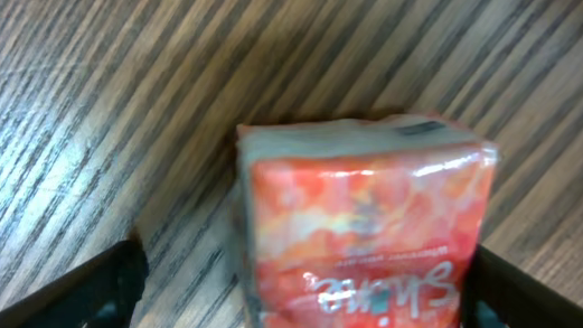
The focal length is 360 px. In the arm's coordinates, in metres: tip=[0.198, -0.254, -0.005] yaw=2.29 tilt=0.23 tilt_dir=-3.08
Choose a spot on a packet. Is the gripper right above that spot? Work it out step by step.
Packet: at (361, 209)
Going straight down, the gripper lands at: (293, 259)
Error right in the picture ≈ 0.011 m
Error up in the picture ≈ 0.023 m
Picture right, in the arm's axes = (cos(yaw), sin(yaw)) = (cos(2.29), sin(2.29)) = (-0.659, 0.752)
Picture up, in the arm's axes = (-sin(yaw), cos(yaw)) = (-0.752, -0.659)
Move = error right * picture right + error up * picture up = 0.011 * (-0.659, 0.752) + 0.023 * (-0.752, -0.659) = (-0.025, -0.007) m
Target = tip + move = (0.198, -0.254) + (-0.025, -0.007) = (0.173, -0.261) m
Distance to move = sqrt((-0.025)^2 + (-0.007)^2) = 0.026 m
Lined up (within 0.02 m)? 0.026 >= 0.02, so no
